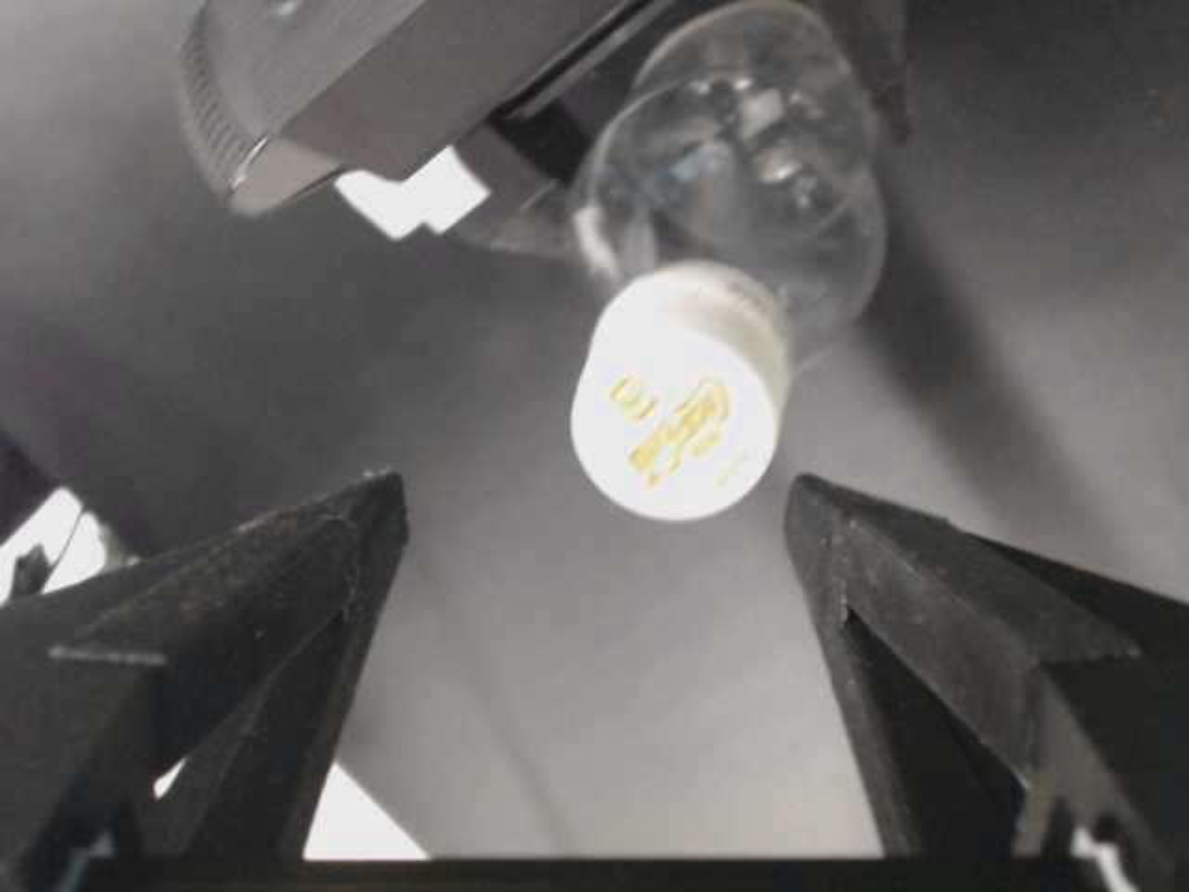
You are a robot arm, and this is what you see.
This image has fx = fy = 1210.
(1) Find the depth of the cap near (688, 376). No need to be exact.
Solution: 0.18 meters.
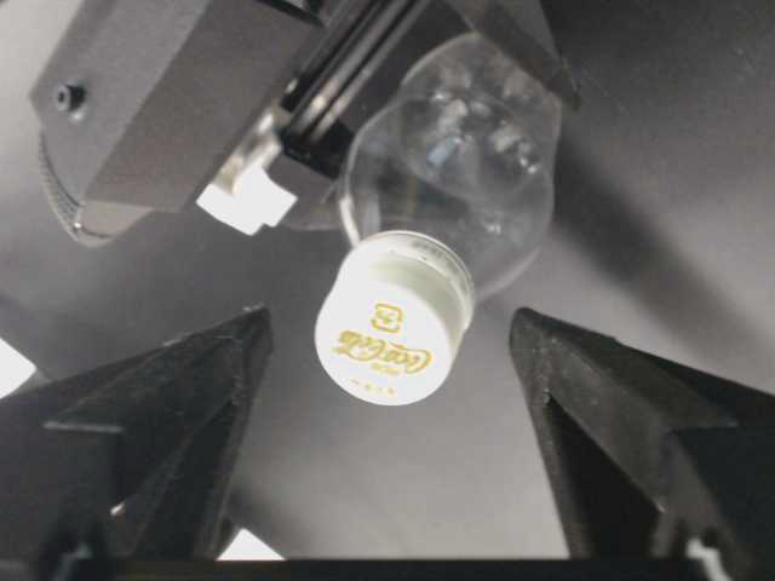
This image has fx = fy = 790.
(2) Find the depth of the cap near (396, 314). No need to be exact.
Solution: 0.17 meters.
